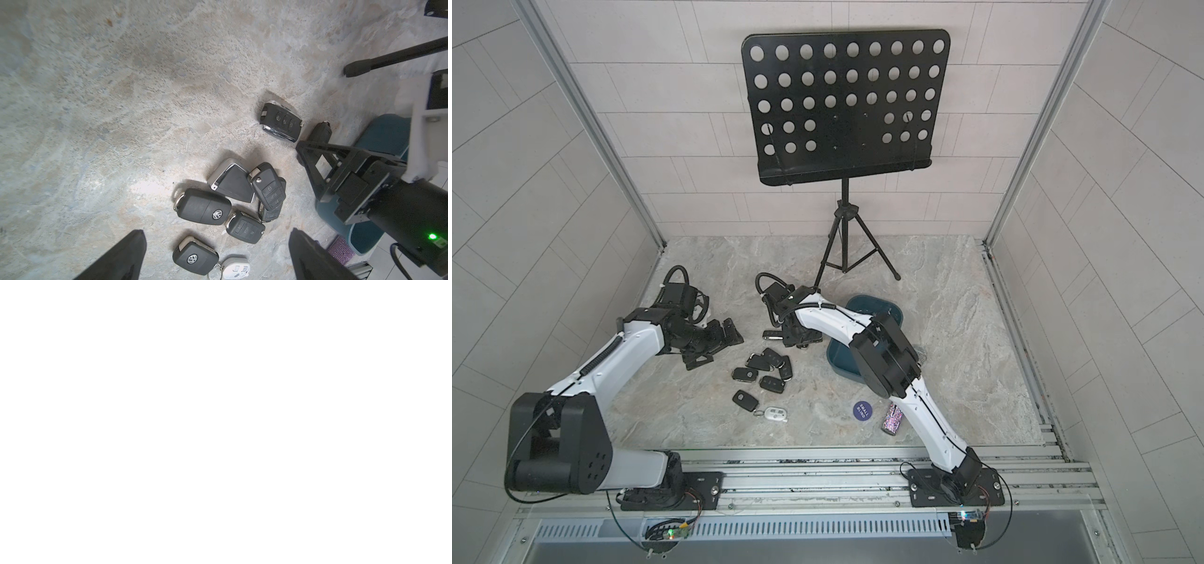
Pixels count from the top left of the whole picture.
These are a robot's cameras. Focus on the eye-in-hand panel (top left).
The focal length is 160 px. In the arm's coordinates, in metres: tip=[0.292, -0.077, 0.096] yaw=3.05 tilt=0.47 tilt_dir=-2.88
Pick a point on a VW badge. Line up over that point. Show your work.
VW badge: at (217, 215)
Going straight down, the gripper lands at: (183, 173)
Error right in the picture ≈ 0.033 m
Error up in the picture ≈ -0.050 m
Picture right, in the arm's axes = (cos(yaw), sin(yaw)) = (cos(3.05), sin(3.05)) = (-0.996, 0.091)
Picture up, in the arm's axes = (-sin(yaw), cos(yaw)) = (-0.091, -0.996)
Move = error right × picture right + error up × picture up = 0.033 × (-0.996, 0.091) + (-0.050) × (-0.091, -0.996) = (-0.028, 0.053) m
New position = tip + move = (0.292, -0.077) + (-0.028, 0.053) = (0.264, -0.024) m
Distance to move = √((-0.028)² + 0.053²) = 0.060 m
Lined up to begin with (within 0.02 m)? 0.060 ≥ 0.02, so no
